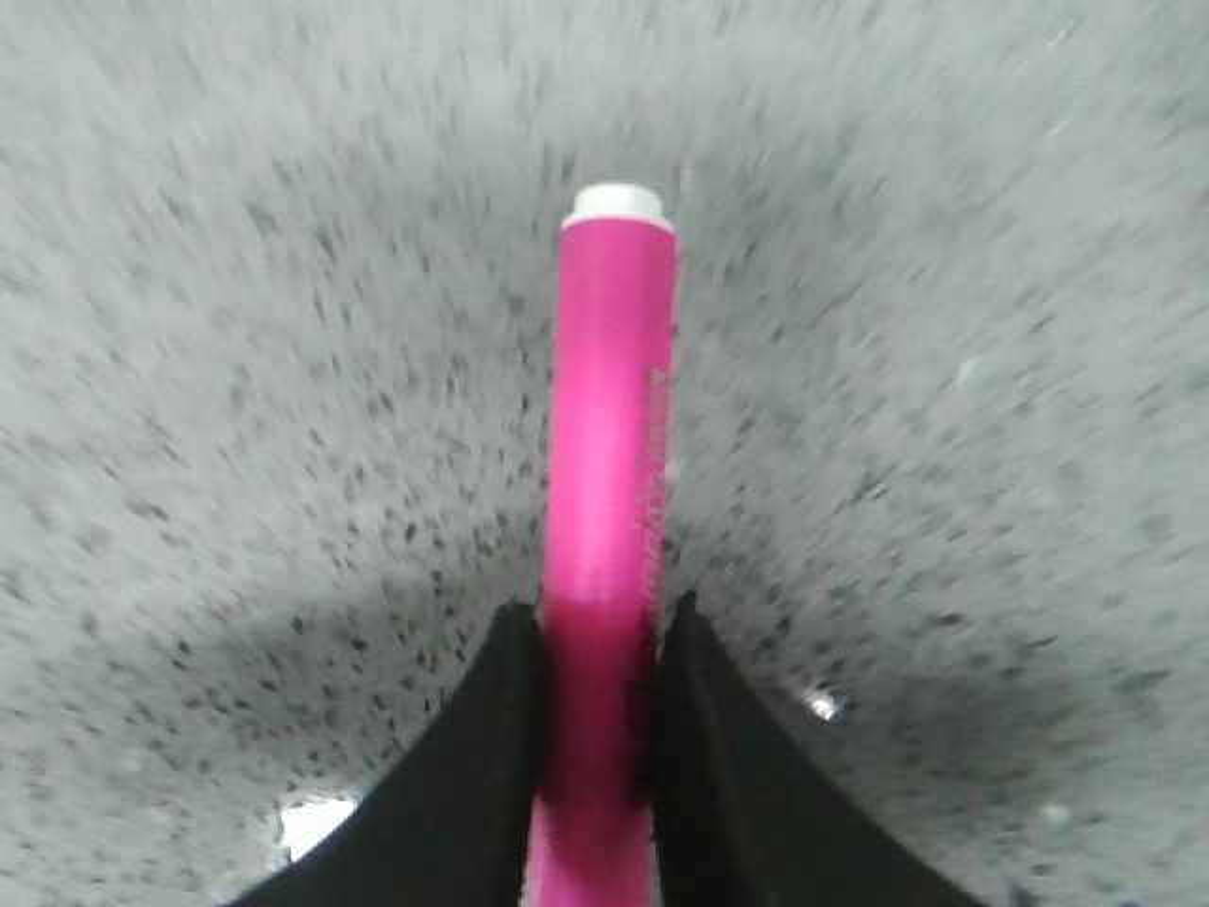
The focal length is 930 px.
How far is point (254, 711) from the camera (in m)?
0.148
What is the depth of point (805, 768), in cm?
8.0
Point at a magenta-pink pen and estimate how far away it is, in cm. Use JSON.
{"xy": [601, 577], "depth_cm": 10.5}
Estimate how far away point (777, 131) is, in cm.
15.8
